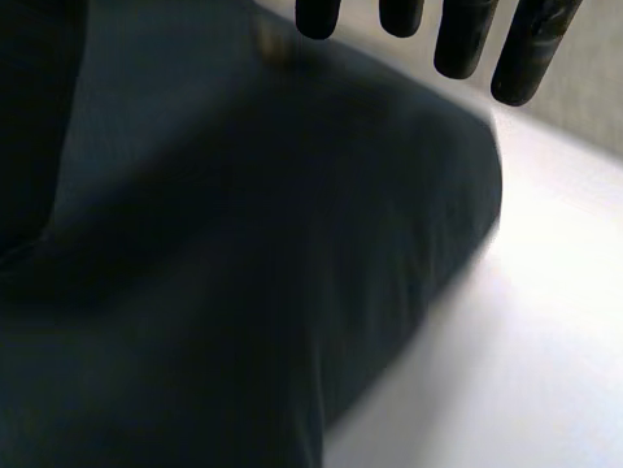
Operator: Where along the depth axis is the spot at (554, 100), counting from the camera?
(A) 37.1cm
(B) 56.1cm
Robot: (B)
Operator: How far from the spot at (554, 100) is the spot at (506, 12)?
(A) 21.2cm
(B) 40.7cm
(C) 11.1cm
Robot: (C)
Operator: What's the range from the camera to the spot at (506, 12)?
(A) 95.3cm
(B) 55.7cm
Robot: (B)
Operator: Tell me the distance between the camera and the spot at (549, 87).
(A) 37.1cm
(B) 55.8cm
Robot: (B)
Operator: Give the depth of the spot at (586, 122) relative to the camera.
(A) 29.9cm
(B) 54.9cm
Robot: (B)
Operator: What distance is the spot at (601, 134) from the camera at?
(A) 142.6cm
(B) 54.4cm
(C) 33.6cm
(D) 88.0cm
Robot: (B)
Operator: Say whether the spot at (537, 100) is located less than 30cm from the camera that shot this.
(A) Yes
(B) No
Robot: (B)
Operator: How far does the camera sit from the spot at (570, 104)?
(A) 26.7cm
(B) 114.0cm
(C) 55.2cm
Robot: (C)
